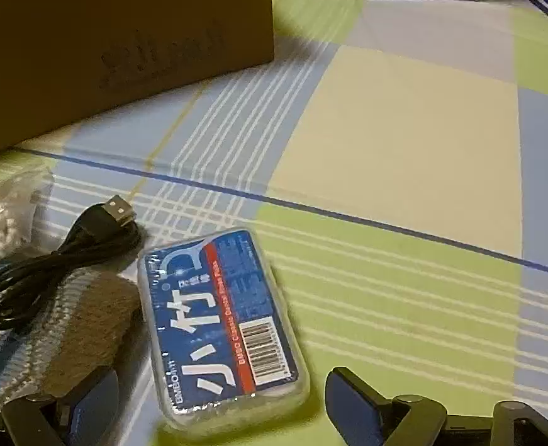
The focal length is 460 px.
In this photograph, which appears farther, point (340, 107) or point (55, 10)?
point (340, 107)

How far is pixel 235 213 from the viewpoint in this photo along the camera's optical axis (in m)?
0.249

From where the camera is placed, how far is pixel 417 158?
27.2cm

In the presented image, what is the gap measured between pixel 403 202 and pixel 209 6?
0.173 metres

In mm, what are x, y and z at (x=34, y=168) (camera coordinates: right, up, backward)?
(-155, 38, -280)

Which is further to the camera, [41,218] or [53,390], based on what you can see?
[41,218]

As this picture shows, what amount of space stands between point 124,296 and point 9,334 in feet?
0.189

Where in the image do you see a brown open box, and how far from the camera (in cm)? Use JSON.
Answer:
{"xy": [46, 41], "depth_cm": 25.1}

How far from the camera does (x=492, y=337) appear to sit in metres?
0.199

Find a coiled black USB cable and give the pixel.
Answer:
(52, 267)

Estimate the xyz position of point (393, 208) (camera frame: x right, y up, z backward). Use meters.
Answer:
(0.064, 0.008, -0.248)

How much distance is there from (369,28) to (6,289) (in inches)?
13.24

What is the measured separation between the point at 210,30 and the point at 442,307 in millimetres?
224

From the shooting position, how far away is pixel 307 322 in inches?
8.20

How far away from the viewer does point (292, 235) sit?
23.9 centimetres

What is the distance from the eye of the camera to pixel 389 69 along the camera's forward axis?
330mm

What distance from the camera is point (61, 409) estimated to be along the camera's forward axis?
9.4cm

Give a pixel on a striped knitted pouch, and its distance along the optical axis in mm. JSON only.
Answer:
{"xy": [22, 341], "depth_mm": 179}

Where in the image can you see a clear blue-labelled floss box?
[222, 324]

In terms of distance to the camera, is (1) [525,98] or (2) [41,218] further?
(1) [525,98]

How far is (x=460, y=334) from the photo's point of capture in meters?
0.201
